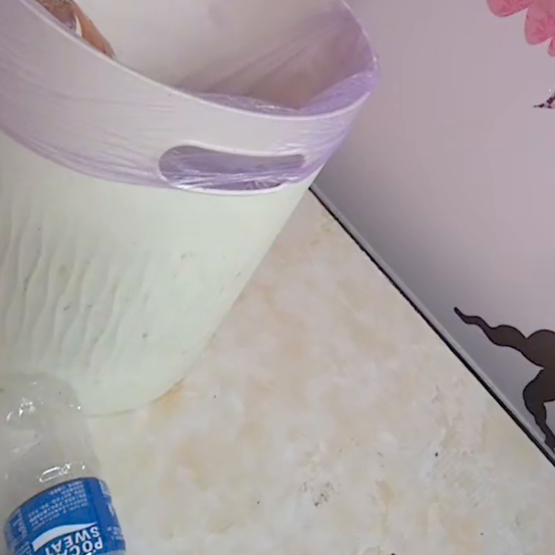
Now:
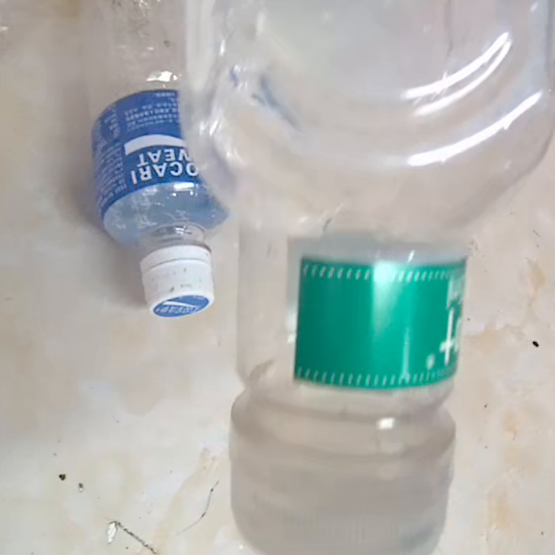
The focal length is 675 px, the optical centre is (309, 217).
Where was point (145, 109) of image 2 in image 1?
[44, 507]
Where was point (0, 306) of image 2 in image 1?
out of view
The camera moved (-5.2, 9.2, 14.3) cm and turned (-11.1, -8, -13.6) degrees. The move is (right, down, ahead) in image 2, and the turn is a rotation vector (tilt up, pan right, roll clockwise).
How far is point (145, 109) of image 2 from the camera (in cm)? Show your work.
In image 1: (44, 507)
Lens distortion: small, but non-square pixels can throw off triangulation
Depth ≈ 30.5 cm
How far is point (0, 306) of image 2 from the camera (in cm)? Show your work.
In image 1: out of view, so can't triangulate
Depth ≈ 29.4 cm
